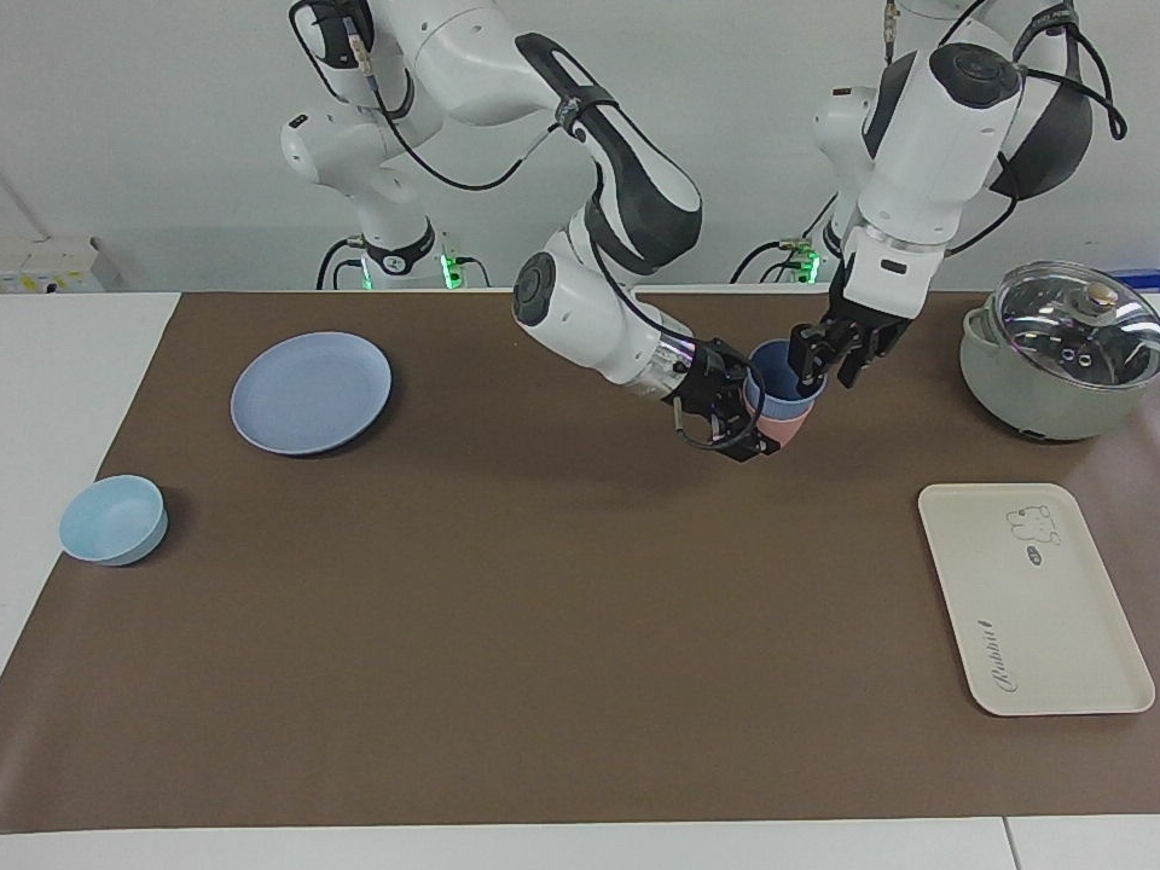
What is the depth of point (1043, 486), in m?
1.025
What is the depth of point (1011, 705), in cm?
85.5
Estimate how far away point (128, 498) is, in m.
0.979
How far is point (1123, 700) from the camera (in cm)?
86.5
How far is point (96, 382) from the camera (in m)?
1.109
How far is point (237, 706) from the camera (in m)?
0.845
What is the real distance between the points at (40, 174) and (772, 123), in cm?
168.8
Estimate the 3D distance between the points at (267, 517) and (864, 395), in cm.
86.5
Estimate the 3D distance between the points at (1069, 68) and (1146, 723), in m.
0.714
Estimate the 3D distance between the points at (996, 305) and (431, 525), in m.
0.852
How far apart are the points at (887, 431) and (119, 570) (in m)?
1.044
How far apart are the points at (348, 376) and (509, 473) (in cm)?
30.5
